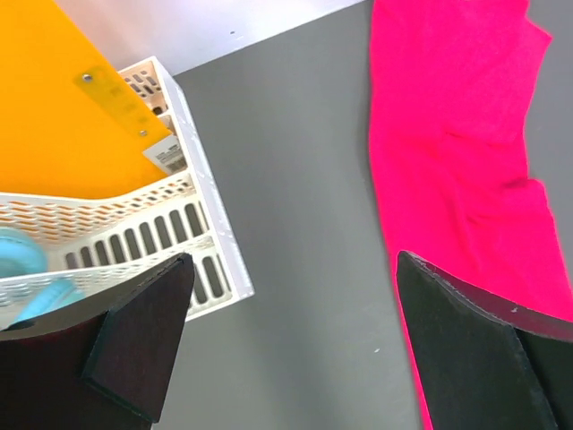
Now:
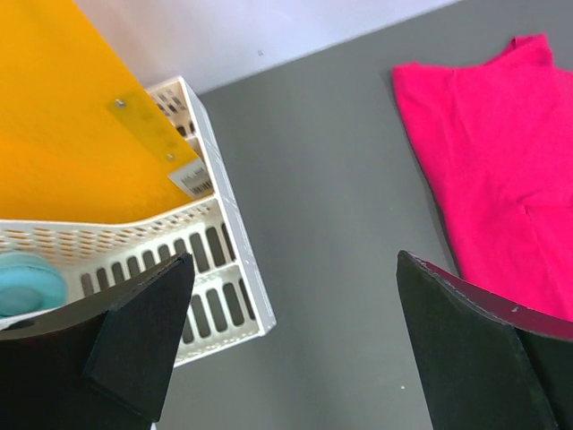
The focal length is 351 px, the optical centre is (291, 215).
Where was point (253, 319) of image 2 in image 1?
[230, 289]
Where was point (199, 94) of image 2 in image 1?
[173, 75]
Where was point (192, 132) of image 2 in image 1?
[166, 110]
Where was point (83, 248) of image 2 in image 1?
[64, 226]
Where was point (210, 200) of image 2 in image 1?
[185, 175]
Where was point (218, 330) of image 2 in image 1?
[199, 302]
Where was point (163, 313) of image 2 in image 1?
on the gripper
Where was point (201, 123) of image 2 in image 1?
[175, 101]
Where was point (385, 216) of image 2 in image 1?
[357, 188]
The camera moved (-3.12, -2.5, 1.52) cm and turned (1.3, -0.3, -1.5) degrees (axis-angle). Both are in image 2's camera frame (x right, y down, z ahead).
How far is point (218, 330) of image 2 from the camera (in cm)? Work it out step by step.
Match in image 1: (199, 302)
Lens distortion: small
With the camera's turn undone = (199, 302) rotated by (-1.3, 0.3, 1.5) degrees = (198, 308)
Disparity in y = 308 − 330 = -22 px
Pixels from centre = 308 − 215 = 93 px
Depth = (focal length × move down − pixels from centre × move ahead) ÷ disparity = (351 × (-2.5) − 93 × 1.52) ÷ (-22) = (-877.5 − 141.36) ÷ (-22) = -1018.86 ÷ (-22) = 46.3 cm
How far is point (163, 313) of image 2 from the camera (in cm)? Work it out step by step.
Match in image 1: it moves with the camera, so can't triangulate
Estimated depth ≈ 11.6 cm
